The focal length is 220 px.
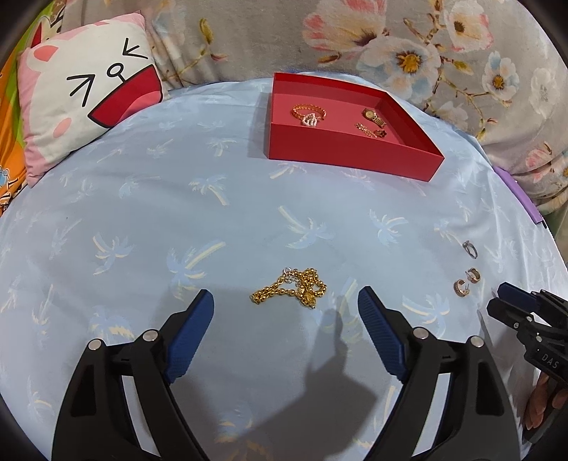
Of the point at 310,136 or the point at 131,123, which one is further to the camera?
the point at 131,123

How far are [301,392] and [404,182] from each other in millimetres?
268

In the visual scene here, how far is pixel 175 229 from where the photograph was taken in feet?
0.529

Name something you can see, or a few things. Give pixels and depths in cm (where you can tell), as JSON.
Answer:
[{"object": "red tray", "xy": [351, 156], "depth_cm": 24.3}, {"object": "gold chain necklace", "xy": [289, 289]}, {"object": "blue palm-print sheet", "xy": [142, 220], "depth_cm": 16.3}]

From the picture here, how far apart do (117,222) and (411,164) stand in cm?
34.4

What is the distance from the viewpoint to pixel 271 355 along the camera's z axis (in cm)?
10.9

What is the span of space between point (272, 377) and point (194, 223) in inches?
5.07

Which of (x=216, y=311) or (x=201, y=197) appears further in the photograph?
(x=201, y=197)

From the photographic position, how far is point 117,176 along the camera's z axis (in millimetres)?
201

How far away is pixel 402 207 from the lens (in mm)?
217

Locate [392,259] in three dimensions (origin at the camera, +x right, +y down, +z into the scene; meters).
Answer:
(0.091, 0.025, 0.166)

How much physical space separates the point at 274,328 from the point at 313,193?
13.7 centimetres

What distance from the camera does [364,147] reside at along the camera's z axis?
0.231 m

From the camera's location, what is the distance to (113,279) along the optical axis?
0.122 meters

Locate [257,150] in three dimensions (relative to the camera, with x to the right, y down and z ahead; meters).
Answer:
(-0.034, -0.100, 0.259)

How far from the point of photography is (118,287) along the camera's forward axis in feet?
0.390

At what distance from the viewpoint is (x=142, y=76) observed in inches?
11.48

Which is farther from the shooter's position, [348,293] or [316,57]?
[316,57]
